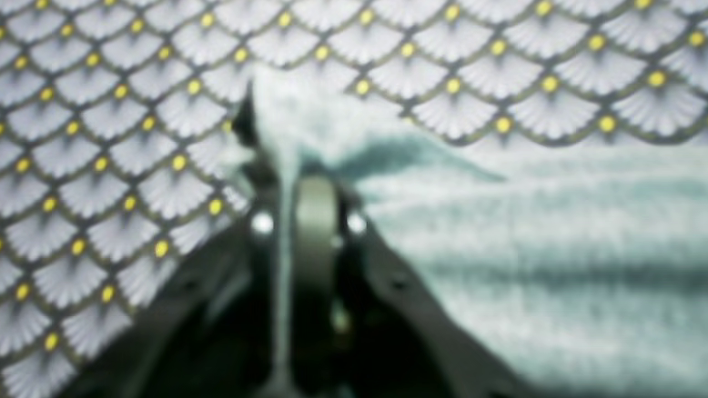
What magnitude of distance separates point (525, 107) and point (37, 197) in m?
0.21

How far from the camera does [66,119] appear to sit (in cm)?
22.1

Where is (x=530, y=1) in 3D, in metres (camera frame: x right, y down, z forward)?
(0.077, -0.087, 0.239)

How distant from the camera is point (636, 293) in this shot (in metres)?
0.16

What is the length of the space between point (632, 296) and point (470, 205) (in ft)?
0.18

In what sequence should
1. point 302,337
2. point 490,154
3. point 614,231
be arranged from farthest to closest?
point 490,154, point 614,231, point 302,337

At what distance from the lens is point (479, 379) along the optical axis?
68mm

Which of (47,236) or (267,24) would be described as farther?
(267,24)

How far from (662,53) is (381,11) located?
118mm

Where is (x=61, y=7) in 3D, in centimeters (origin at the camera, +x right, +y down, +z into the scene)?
(-15.5, -10.2, 25.4)

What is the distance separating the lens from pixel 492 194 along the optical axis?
0.17 m

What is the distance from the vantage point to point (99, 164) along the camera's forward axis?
209 mm

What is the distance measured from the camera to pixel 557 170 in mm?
183

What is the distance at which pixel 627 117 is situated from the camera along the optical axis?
210 mm

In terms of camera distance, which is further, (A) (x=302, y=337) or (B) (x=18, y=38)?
(B) (x=18, y=38)

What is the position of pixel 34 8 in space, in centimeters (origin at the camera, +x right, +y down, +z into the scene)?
(-17.1, -10.2, 25.3)

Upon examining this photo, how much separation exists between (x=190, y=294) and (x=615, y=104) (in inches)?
7.60

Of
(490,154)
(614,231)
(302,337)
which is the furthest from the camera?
(490,154)

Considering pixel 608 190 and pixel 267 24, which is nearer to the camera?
pixel 608 190

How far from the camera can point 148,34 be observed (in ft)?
0.79

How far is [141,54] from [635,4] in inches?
8.79

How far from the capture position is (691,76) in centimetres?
21.8

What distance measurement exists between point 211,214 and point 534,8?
0.553 feet
